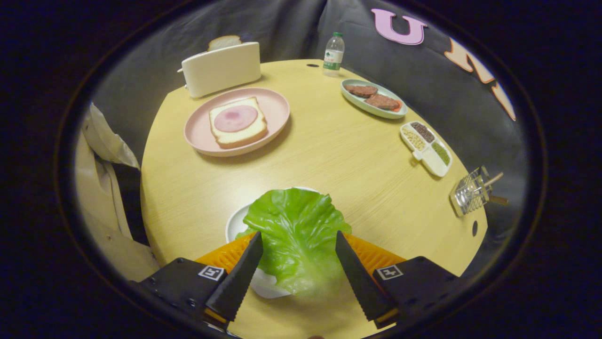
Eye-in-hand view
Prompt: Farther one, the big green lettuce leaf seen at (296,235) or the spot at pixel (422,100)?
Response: The spot at pixel (422,100).

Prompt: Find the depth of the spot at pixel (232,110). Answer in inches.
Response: Approximately 10 in.

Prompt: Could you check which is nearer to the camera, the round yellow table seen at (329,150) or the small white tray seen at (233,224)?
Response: The small white tray.

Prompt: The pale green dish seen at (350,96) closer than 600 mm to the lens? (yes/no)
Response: Yes.

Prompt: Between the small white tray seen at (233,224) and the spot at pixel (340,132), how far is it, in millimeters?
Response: Approximately 257 mm.

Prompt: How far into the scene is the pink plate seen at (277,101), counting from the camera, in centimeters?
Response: Approximately 28 cm.

